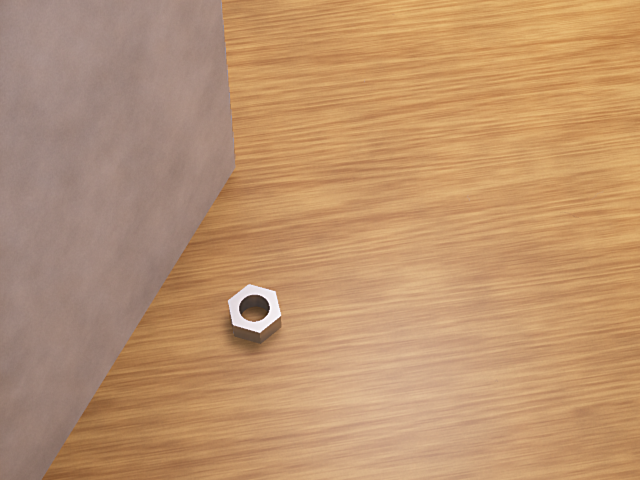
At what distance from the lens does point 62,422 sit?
2.177 feet

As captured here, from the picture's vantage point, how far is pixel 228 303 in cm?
71.4

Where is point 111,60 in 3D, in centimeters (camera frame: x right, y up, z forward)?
(-10.5, 9.0, 54.4)

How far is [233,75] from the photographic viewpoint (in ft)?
2.753

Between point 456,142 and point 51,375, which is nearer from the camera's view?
point 51,375

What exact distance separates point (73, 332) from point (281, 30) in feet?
1.126

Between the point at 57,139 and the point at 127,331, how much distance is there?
21.8cm

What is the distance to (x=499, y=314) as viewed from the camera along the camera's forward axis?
73.2cm

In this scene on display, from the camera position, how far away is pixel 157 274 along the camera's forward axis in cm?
72.3

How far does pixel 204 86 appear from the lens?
2.216ft

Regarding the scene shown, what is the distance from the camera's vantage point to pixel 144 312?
28.63 inches

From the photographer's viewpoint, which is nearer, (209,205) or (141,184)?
(141,184)

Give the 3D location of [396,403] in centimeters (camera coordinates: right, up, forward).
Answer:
(4.9, -10.5, 69.6)

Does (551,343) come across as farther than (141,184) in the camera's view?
Yes

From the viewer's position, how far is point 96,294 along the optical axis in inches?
25.13

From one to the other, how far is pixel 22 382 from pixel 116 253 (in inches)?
3.85

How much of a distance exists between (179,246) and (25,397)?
0.589ft

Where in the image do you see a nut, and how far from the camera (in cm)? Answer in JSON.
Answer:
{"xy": [254, 300], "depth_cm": 72.5}
